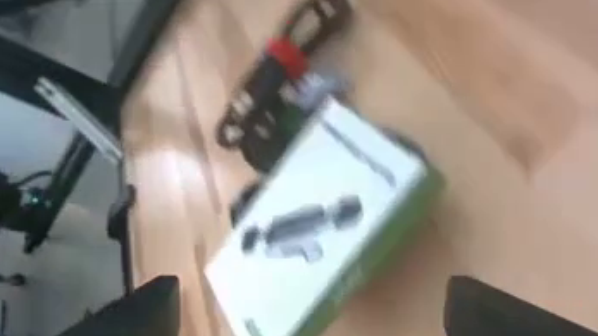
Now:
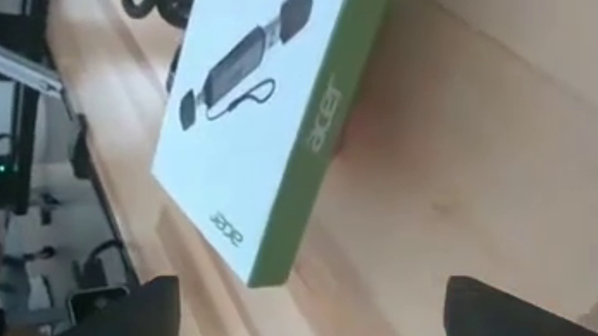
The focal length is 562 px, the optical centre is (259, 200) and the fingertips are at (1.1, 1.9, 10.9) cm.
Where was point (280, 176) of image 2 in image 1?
[302, 311]
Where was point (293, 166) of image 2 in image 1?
[318, 309]
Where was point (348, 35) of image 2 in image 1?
[378, 240]
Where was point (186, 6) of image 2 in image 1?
[268, 162]
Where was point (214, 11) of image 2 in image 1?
[293, 183]
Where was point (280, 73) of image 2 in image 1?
[328, 248]
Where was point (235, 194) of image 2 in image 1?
[268, 312]
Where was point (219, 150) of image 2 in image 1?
[267, 278]
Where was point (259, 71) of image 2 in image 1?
[314, 240]
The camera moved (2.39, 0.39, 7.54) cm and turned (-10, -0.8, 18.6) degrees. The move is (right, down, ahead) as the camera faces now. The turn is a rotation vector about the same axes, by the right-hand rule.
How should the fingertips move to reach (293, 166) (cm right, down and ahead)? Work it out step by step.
Match in image 1: (318, 309)
Lens distortion: small
Corrected for the turn = (318, 309) rotated by (10, 0.8, -18.6) degrees = (340, 186)
Shift in x = 340 - 293 = 47 px
Pixels from centre = 340 - 259 = 81 px
Depth = (focal length × move right - pixels from centre × move ahead) / shift = (562 × 2.39 - 81 × 7.54) / 47 = (1343.18 - 610.74) / 47 = 732.44 / 47 = 15.6 cm
Right of the camera = (x - centre x) × depth / focal length = (293 - 259) × 15.6 / 562 = 0.9 cm
Down from the camera = (y - centre y) × depth / focal length = (166 - 200) × 15.6 / 562 = -0.9 cm
From the fingertips = (right, down, depth) - fingertips = (0.9, -0.9, 15.6) - (1.1, 1.9, 10.9) = (-0.2, -2.8, 4.7) cm
Would the fingertips close on that exact spot? no
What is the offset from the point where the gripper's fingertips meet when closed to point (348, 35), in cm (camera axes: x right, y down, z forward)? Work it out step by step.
Match in image 1: (378, 240)
Lens distortion: small
Corrected for the turn = (378, 240) rotated by (10, 0.8, -18.6) degrees = (378, 101)
Shift in y = 101 - 35 = 66 px
Pixels from centre = 101 - 200 = -99 px
Depth = (focal length × move down - pixels from centre × move ahead) / shift = (562 × 0.39 - (-99) × 7.54) / 66 = (219.18 - (-746.46)) / 66 = 965.64 / 66 = 14.6 cm
Right of the camera = (x - centre x) × depth / focal length = (348 - 259) × 14.6 / 562 = 2.3 cm
Down from the camera = (y - centre y) × depth / focal length = (35 - 200) × 14.6 / 562 = -4.3 cm
From the fingertips = (right, down, depth) - fingertips = (2.3, -4.3, 14.6) - (1.1, 1.9, 10.9) = (1.2, -6.2, 3.7) cm
Would the fingertips close on that exact spot? no
